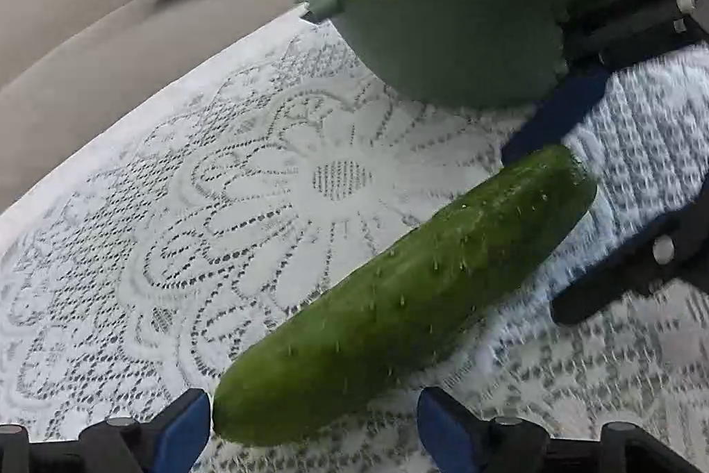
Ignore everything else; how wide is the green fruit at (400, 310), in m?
0.037 metres
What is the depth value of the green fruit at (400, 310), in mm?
146 millimetres
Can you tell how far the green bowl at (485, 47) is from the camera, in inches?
8.1 inches
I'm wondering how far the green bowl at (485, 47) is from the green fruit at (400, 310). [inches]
5.4 inches
